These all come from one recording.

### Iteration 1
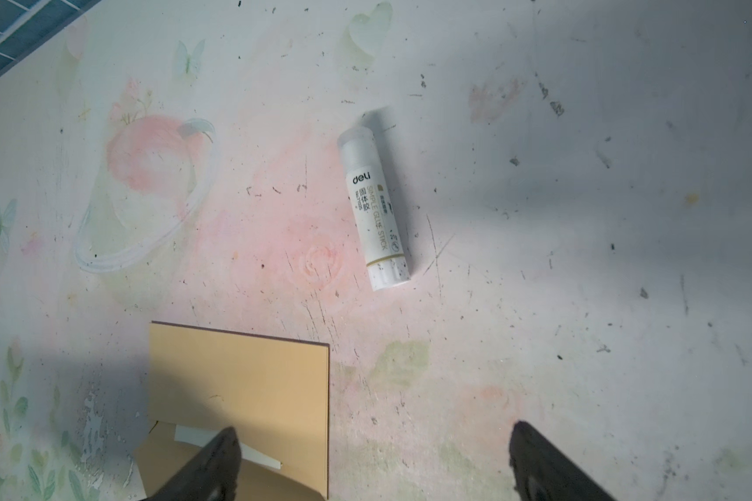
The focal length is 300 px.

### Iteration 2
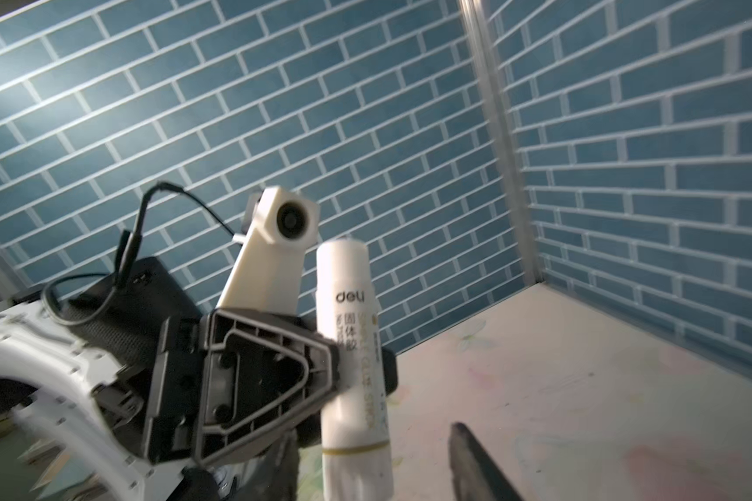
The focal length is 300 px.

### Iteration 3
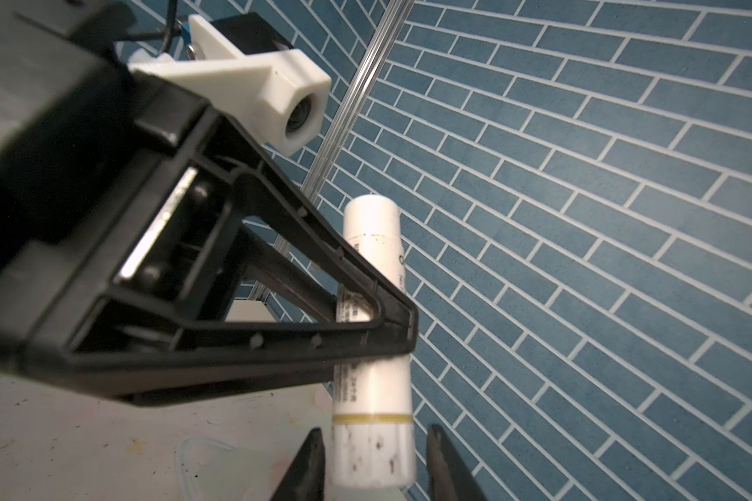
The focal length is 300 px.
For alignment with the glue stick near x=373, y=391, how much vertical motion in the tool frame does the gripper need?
In the wrist view, the vertical jog that puts the tool tip in line with the glue stick near x=373, y=391 is 2.2 centimeters up.
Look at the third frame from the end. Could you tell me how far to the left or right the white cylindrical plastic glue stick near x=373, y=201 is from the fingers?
The side-to-side move that centers the gripper on the white cylindrical plastic glue stick near x=373, y=201 is 0.4 centimeters right.
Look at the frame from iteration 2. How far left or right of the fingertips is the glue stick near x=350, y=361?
The left-right offset of the glue stick near x=350, y=361 with respect to the end effector is 0.6 centimeters left.
